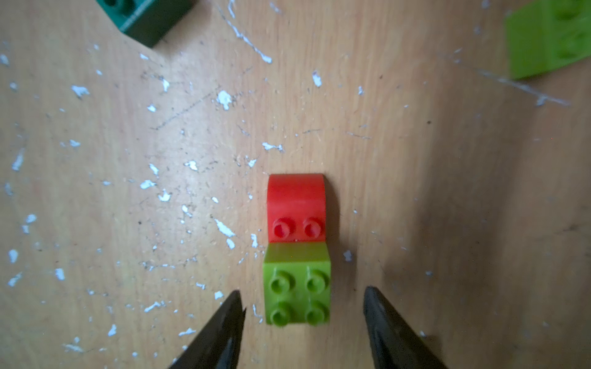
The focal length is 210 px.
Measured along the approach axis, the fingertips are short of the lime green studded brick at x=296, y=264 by 0.006 metres.
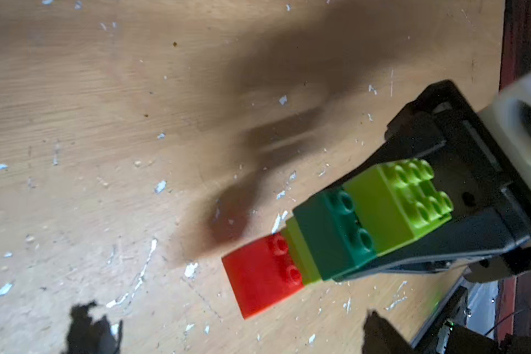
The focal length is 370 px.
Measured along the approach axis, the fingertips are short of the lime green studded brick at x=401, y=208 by 0.073 metres.
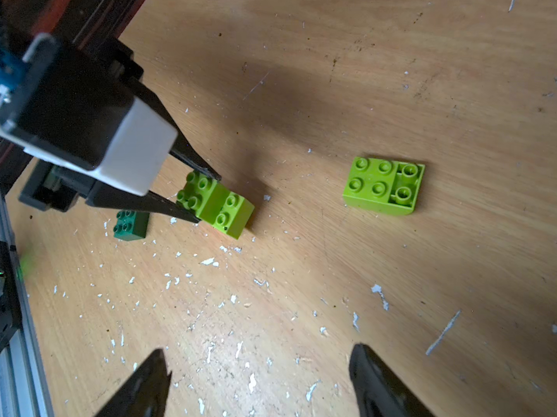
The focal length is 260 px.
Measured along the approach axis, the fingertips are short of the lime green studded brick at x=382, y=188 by 0.109 metres.
